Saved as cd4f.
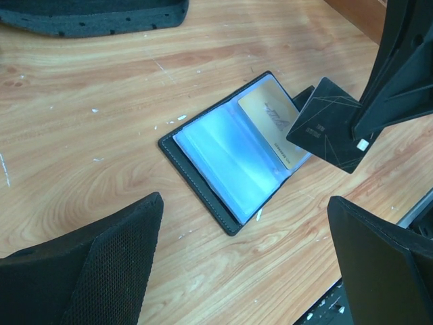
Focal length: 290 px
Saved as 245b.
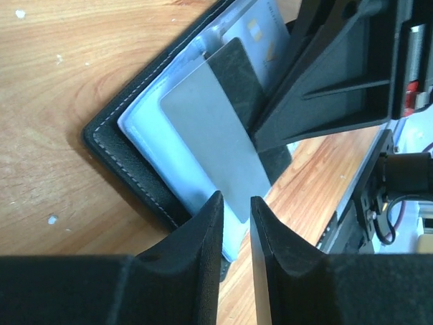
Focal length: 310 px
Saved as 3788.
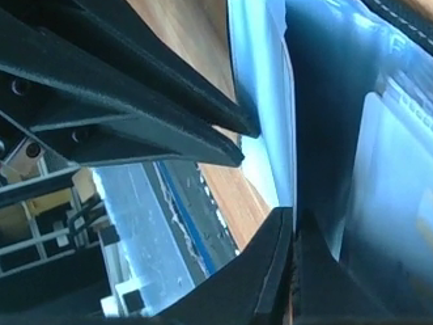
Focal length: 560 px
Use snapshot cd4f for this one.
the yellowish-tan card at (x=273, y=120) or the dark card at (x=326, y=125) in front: The dark card.
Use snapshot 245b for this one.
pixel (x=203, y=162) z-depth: 0.146 meters.
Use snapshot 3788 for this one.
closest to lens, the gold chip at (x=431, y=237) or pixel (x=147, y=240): The gold chip at (x=431, y=237).
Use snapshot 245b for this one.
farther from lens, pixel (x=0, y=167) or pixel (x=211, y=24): Pixel (x=211, y=24).
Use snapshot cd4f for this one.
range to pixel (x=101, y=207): 0.221 meters.
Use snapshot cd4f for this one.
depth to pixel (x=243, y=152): 0.273 meters.
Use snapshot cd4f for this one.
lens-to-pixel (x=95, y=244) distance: 0.089 meters.
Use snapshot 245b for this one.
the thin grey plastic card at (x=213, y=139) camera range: 0.149 meters.
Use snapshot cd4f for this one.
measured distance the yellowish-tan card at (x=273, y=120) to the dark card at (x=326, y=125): 0.074 meters.
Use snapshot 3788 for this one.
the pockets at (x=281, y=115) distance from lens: 0.158 meters.
